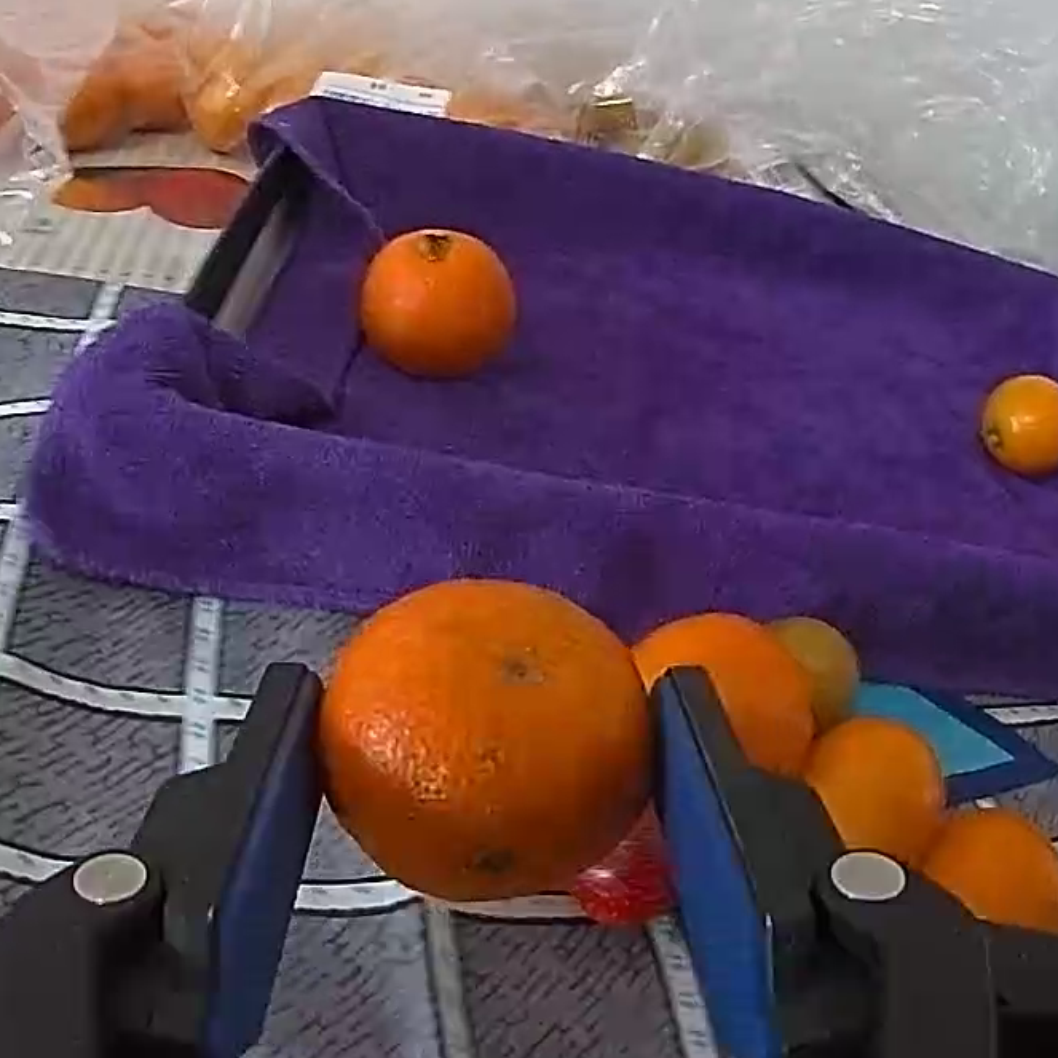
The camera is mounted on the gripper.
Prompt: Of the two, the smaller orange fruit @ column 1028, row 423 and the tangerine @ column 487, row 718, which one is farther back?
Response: smaller orange fruit

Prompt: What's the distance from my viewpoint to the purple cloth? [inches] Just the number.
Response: 12

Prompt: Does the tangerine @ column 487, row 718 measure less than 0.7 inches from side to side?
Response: no

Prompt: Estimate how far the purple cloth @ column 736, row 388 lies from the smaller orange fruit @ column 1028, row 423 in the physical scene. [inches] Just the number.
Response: 4

